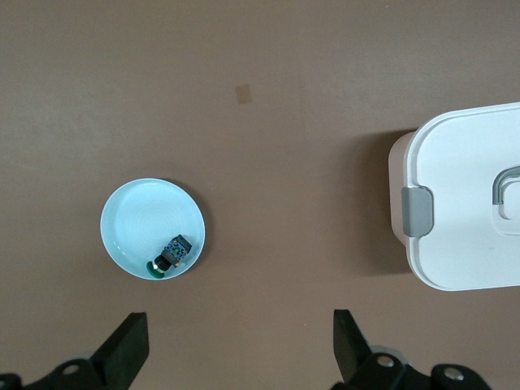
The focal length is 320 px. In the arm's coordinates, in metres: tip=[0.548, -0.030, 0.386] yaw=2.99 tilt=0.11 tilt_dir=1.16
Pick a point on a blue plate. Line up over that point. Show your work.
Blue plate: at (142, 220)
Spot straight below the gripper: (262, 190)
Gap right in the picture ~ -0.216 m
Gap up in the picture ~ -0.051 m
Picture right, in the arm's axes = (cos(yaw), sin(yaw)) = (cos(2.99), sin(2.99)) = (-0.989, 0.151)
Picture up, in the arm's axes = (-sin(yaw), cos(yaw)) = (-0.151, -0.989)
Move = gap right * picture right + gap up * picture up = -0.216 * (-0.989, 0.151) + (-0.051) * (-0.151, -0.989) = (0.221, 0.018) m
Goal = tip + move = (0.548, -0.030) + (0.221, 0.018) = (0.769, -0.012) m
Length of the move = sqrt(0.221**2 + 0.018**2) = 0.222 m
Lined up before moving (within 0.02 m)? 0.222 >= 0.02, so no
